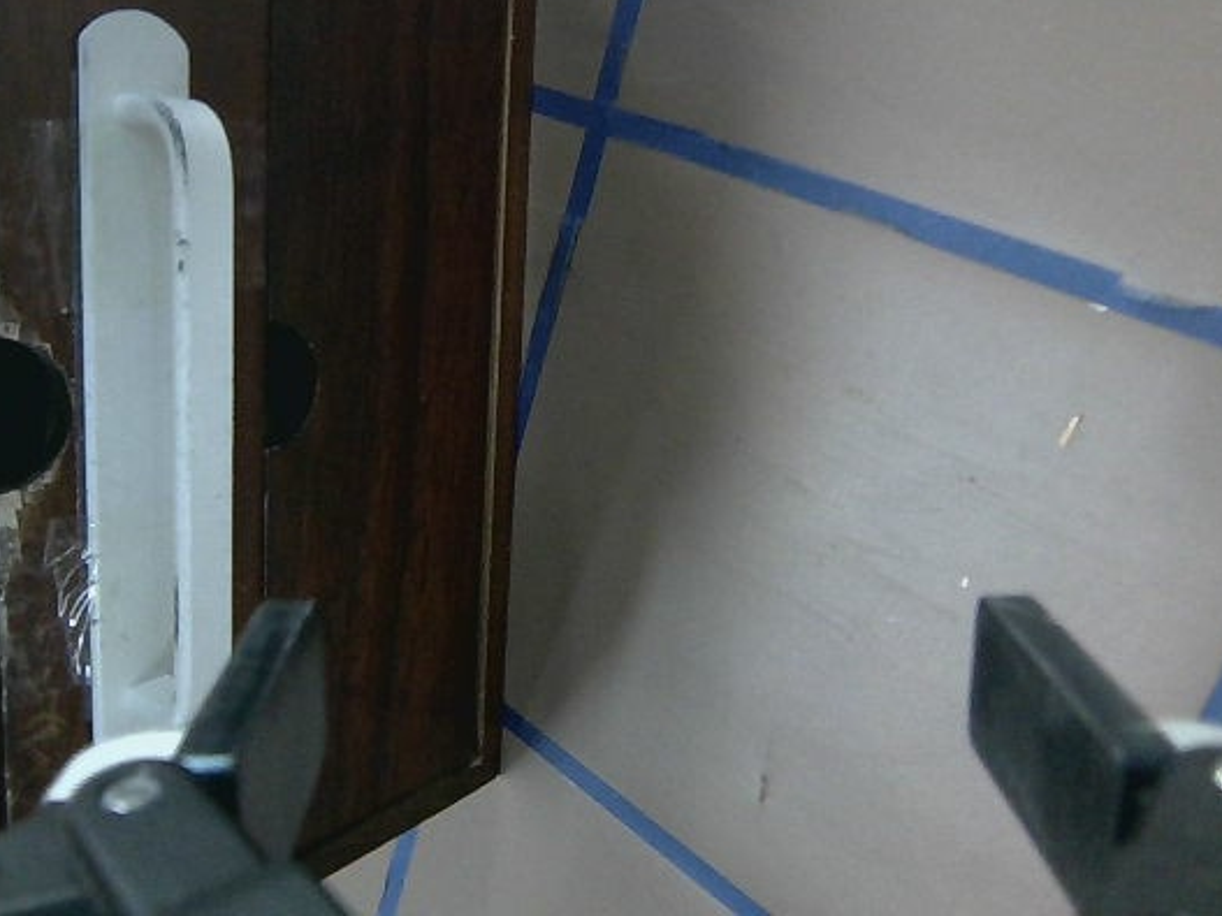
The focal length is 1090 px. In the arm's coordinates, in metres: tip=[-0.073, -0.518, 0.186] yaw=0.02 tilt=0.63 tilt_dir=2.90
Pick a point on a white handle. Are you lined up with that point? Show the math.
White handle: at (154, 144)
Going straight down, the gripper lands at: (993, 455)
Gap right in the image: about -0.161 m
Gap up in the image: about 0.086 m
Image right, in the arm's axes = (cos(yaw), sin(yaw)) = (cos(0.02), sin(0.02)) = (1.000, 0.020)
Image up, in the arm's axes = (-sin(yaw), cos(yaw)) = (-0.020, 1.000)
Move = gap right * image right + gap up * image up = -0.161 * (1.000, 0.020) + 0.086 * (-0.020, 1.000) = (-0.163, 0.083) m
Target = tip + move = (-0.073, -0.518) + (-0.163, 0.083) = (-0.236, -0.435) m
Length of the move = sqrt((-0.163)^2 + 0.083^2) = 0.183 m
Lined up (within 0.02 m)? 0.183 >= 0.02, so no
